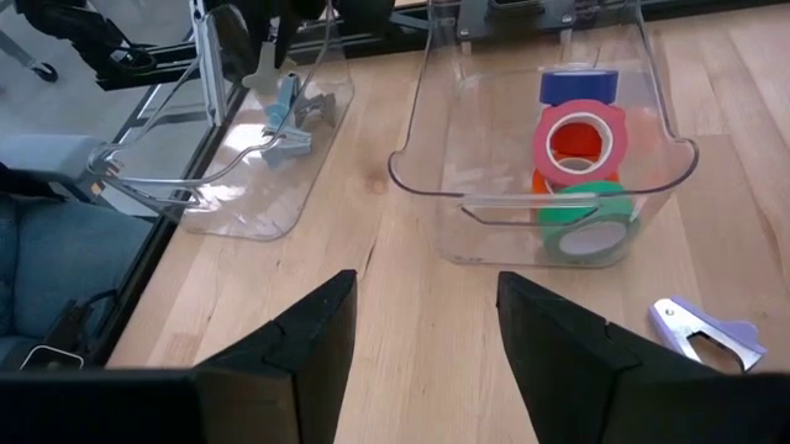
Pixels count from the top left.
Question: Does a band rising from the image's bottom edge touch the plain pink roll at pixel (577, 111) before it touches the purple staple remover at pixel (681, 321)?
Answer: no

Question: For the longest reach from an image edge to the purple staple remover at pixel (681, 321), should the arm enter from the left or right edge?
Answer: left

